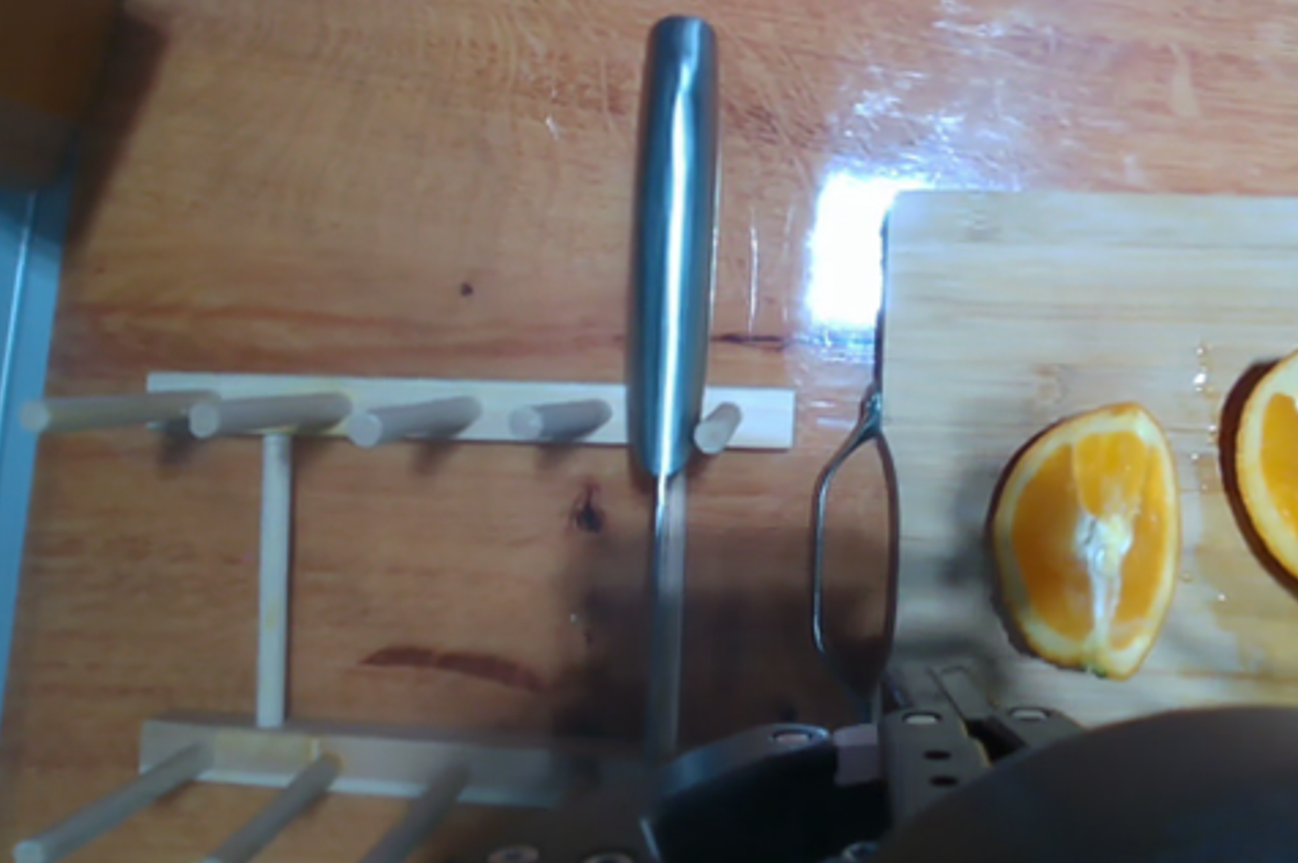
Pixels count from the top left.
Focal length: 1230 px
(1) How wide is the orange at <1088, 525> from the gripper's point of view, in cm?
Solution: Probably around 5.4 cm.
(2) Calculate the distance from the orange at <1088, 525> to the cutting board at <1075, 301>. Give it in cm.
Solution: My estimate is 7.5 cm.
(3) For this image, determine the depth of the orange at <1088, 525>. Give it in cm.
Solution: 35.7 cm.
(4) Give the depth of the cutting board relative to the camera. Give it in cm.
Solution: The camera is 38.8 cm from the cutting board.
